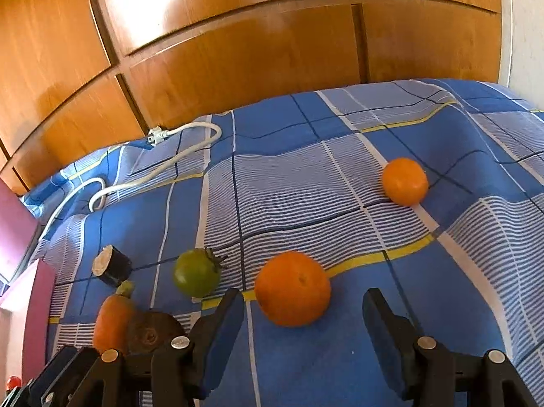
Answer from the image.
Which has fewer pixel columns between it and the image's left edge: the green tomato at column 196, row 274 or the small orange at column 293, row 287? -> The green tomato.
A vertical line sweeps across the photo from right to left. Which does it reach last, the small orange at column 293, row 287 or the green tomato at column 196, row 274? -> The green tomato.
